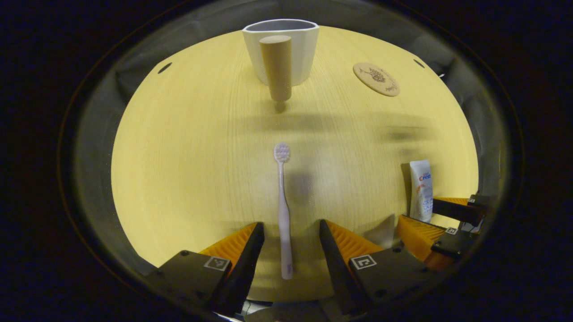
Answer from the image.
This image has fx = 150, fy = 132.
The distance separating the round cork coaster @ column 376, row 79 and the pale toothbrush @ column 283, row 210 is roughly 27.4 centimeters.
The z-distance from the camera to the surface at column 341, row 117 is 15.8 centimeters.
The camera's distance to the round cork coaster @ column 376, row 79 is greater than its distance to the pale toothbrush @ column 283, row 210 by 3.3 centimeters.
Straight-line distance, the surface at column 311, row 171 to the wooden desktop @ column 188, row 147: 15.8 centimeters.
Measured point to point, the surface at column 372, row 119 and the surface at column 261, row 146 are 14.9 centimeters apart.
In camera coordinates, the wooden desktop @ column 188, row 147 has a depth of 15.3 centimeters.
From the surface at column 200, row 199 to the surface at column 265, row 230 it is 8.7 centimeters.
